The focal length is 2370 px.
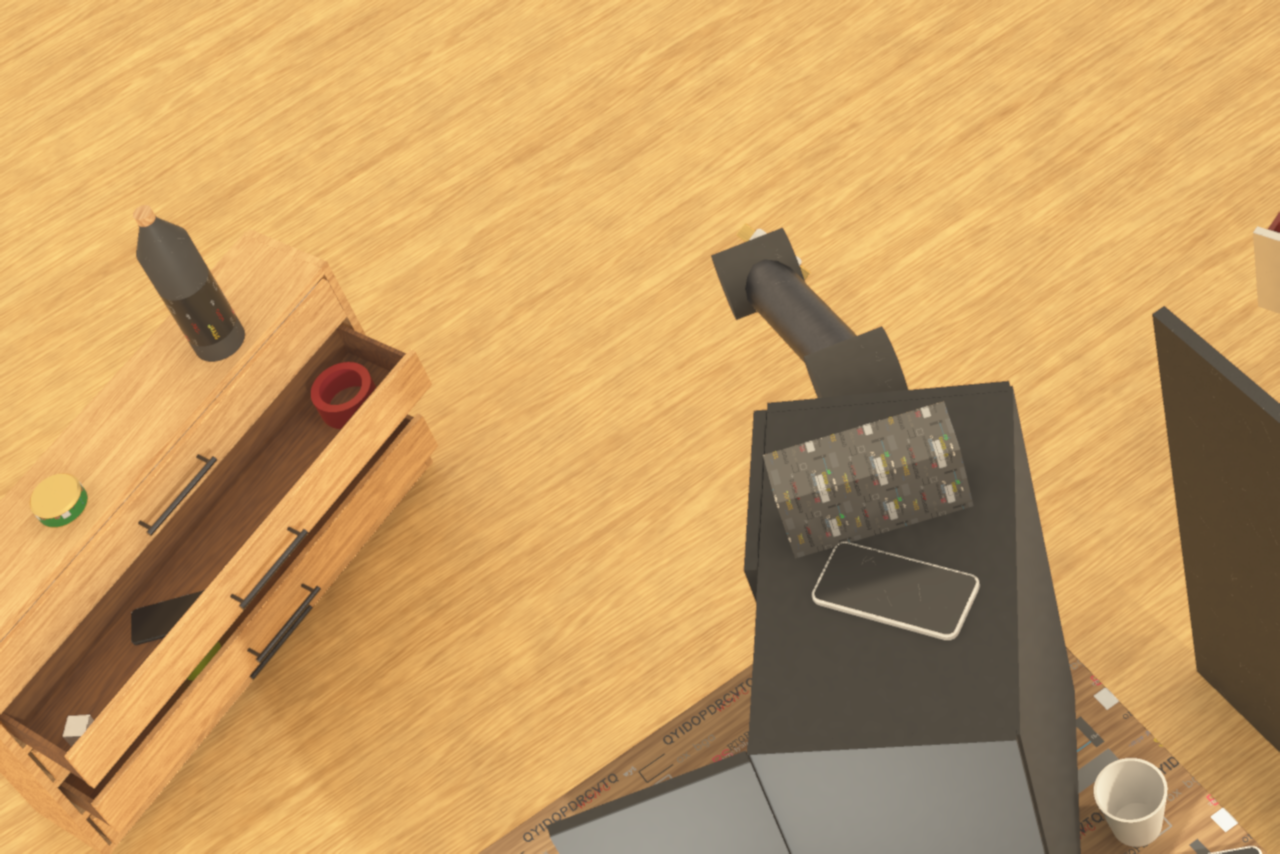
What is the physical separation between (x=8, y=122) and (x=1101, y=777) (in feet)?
10.973

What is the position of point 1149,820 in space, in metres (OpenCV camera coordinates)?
(0.567, 0.438, 2.642)

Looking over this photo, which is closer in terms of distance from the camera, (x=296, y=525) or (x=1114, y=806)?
(x=1114, y=806)

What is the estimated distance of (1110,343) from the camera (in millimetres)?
4098

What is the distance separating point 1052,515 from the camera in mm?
3913

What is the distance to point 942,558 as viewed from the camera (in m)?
2.285

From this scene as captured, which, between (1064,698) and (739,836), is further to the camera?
(1064,698)

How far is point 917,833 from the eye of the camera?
2302mm

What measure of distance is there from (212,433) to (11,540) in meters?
0.353

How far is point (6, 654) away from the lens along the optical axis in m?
3.591

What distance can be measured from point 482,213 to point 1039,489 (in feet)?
4.339

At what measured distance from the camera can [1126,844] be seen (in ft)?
8.889

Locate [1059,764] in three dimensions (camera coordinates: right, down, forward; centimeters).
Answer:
(44.8, 36.1, 253.7)

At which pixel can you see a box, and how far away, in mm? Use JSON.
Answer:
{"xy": [869, 480], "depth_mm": 2253}

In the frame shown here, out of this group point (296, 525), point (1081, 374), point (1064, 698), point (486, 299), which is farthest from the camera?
point (486, 299)

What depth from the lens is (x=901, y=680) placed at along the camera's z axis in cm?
221.4

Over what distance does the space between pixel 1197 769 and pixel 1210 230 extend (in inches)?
42.42

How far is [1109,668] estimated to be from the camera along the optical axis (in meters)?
3.713
